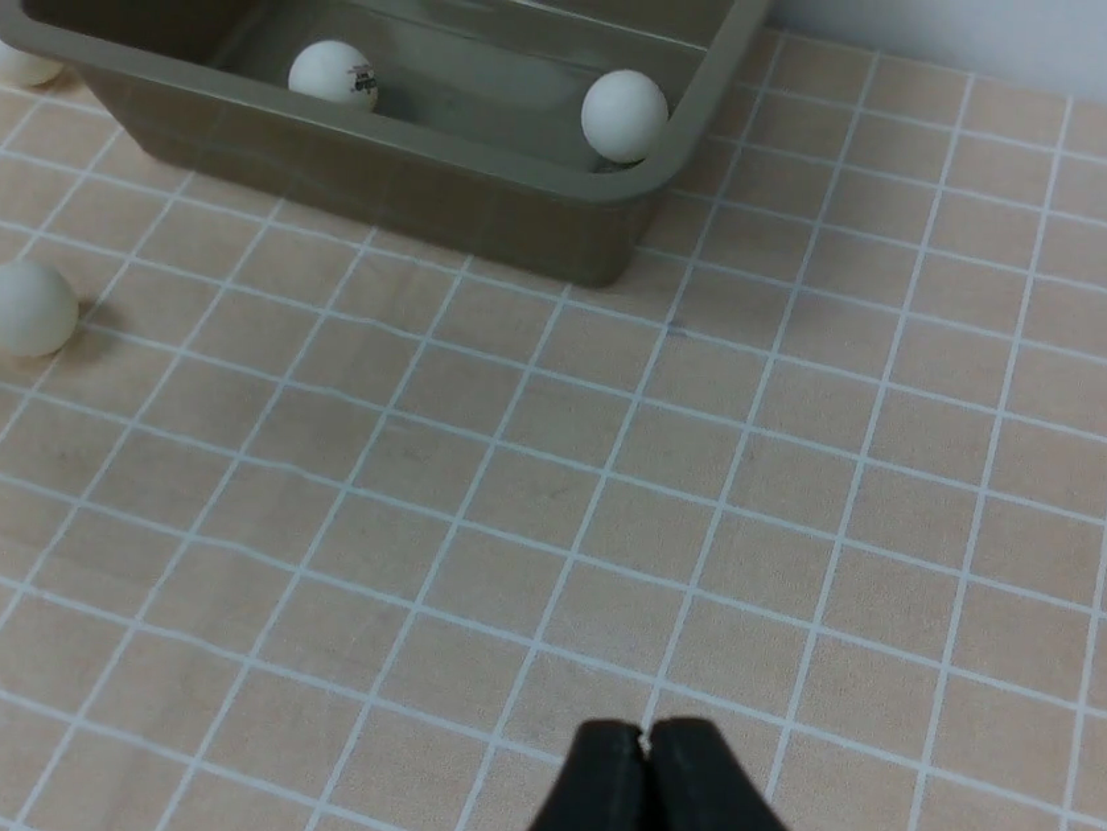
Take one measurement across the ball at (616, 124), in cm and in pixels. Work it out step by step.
Actual size ≈ 4.0 cm
Opposite edges: (600, 155), (644, 75)
Size in pixels = sqrt((644 - 600)^2 + (155 - 75)^2) = 91 px
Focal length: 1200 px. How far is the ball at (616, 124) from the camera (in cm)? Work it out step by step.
Distance from the camera = focal length * actual size / size in pixels = 1200 * 4.0 / 91 = 52.7 cm
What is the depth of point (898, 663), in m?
0.433
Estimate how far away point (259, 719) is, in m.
0.425
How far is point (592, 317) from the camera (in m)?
0.517
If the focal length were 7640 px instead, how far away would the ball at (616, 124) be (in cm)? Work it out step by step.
Distance from the camera = focal length * actual size / size in pixels = 7640 * 4.0 / 91 = 335.8 cm
